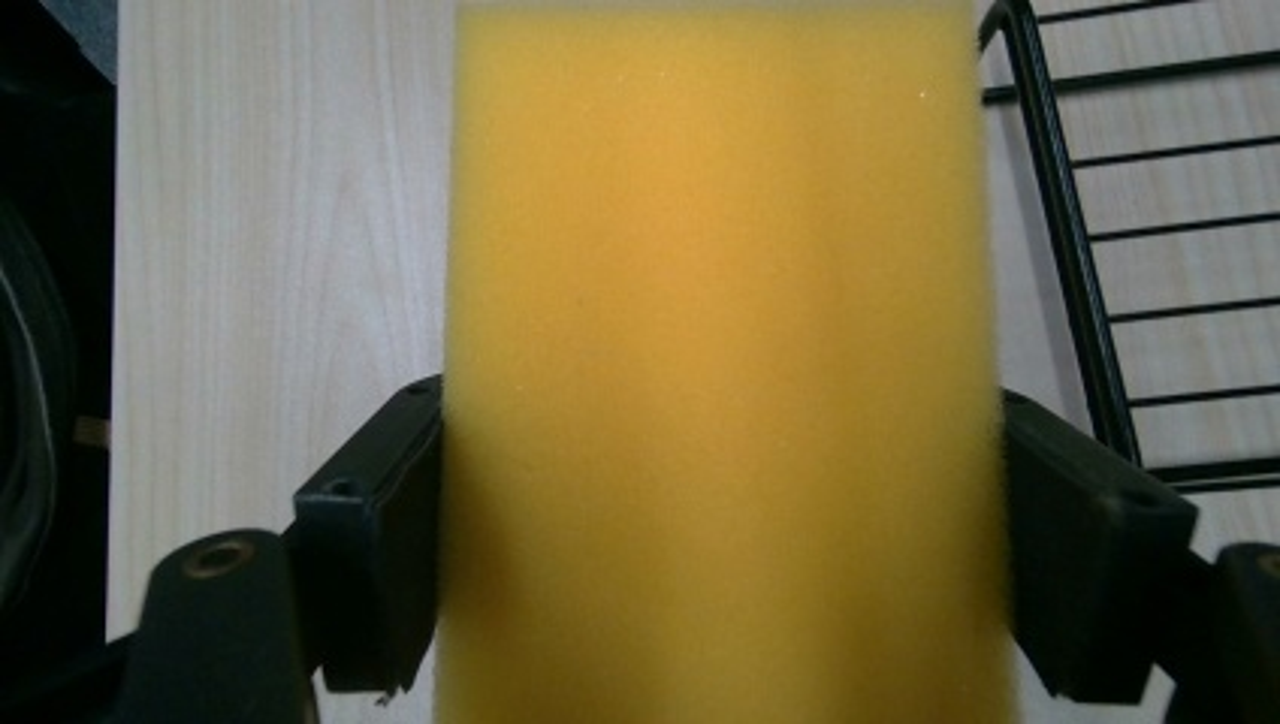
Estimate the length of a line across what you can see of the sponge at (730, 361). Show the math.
Real span ≈ 6.0 cm
Endpoints: (448, 361), (991, 361)
Span in the image = 991 - 448 = 543 px
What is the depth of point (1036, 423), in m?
0.074
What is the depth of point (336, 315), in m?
0.181
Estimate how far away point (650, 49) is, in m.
0.070
